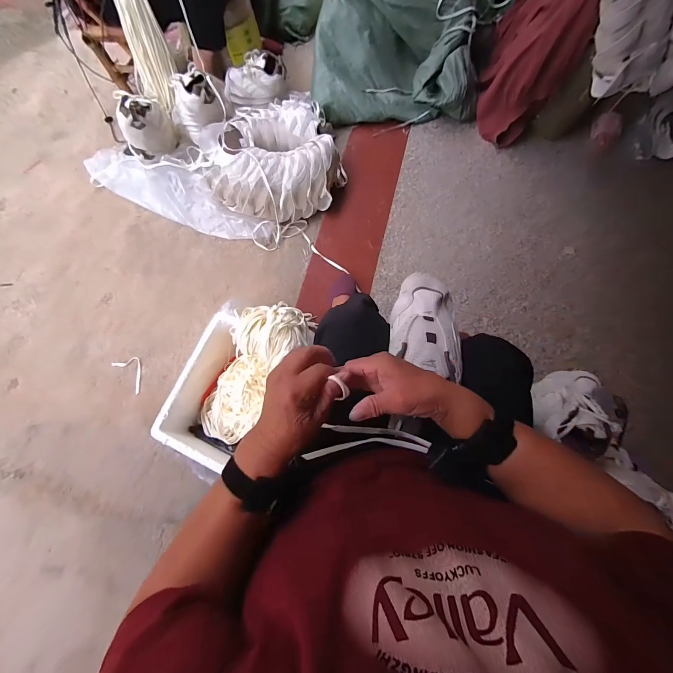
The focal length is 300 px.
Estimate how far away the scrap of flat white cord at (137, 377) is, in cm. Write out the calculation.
Opposite edges: (112, 362), (138, 394)
Physical span ≈ 12.8 cm
Apparent span = √((138 − 112)² + (394 − 362)²) = 41 px
Depth = focal length × physical span ÷ apparent span = 300 × 12.8 ÷ 41 = 93.7 cm
